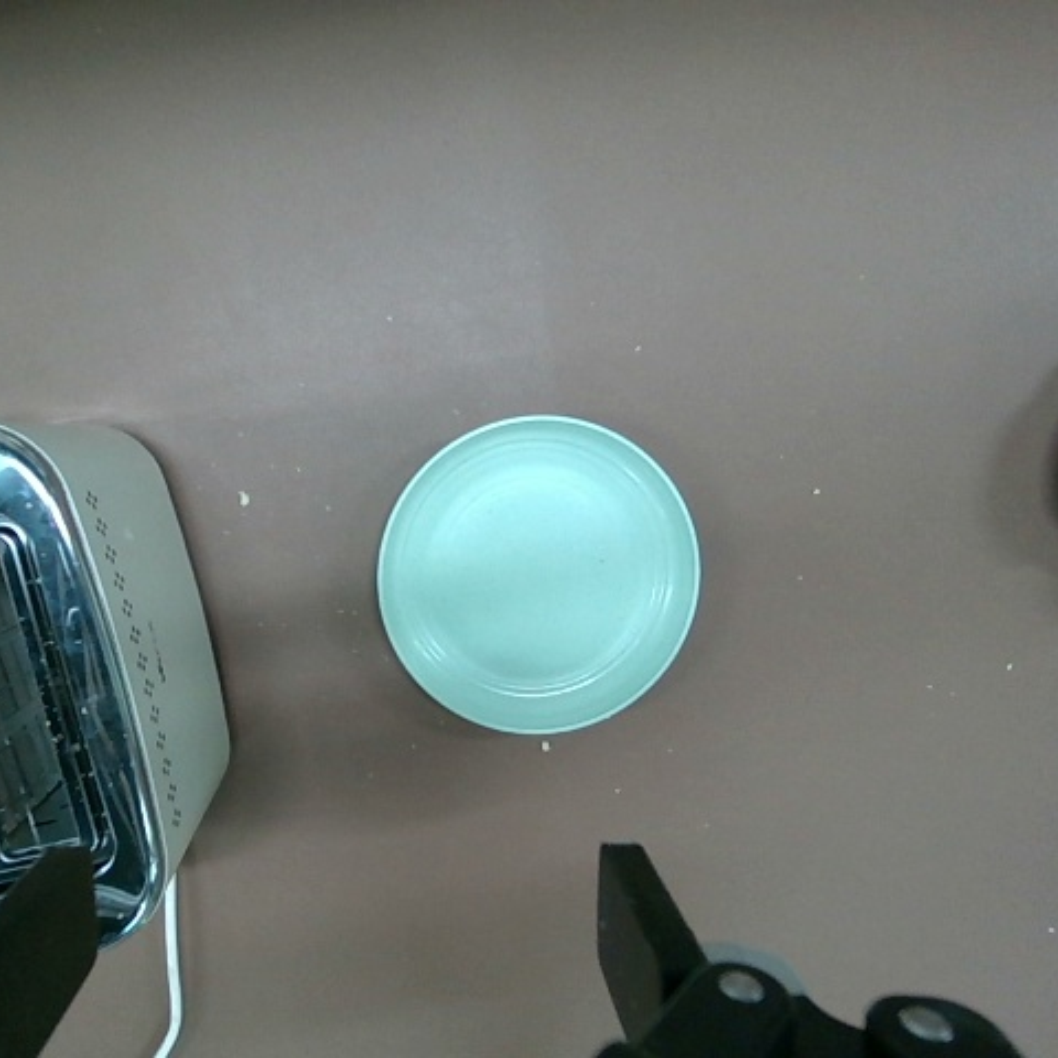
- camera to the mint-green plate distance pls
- Its depth is about 54.2 centimetres.
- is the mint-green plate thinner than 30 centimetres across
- yes
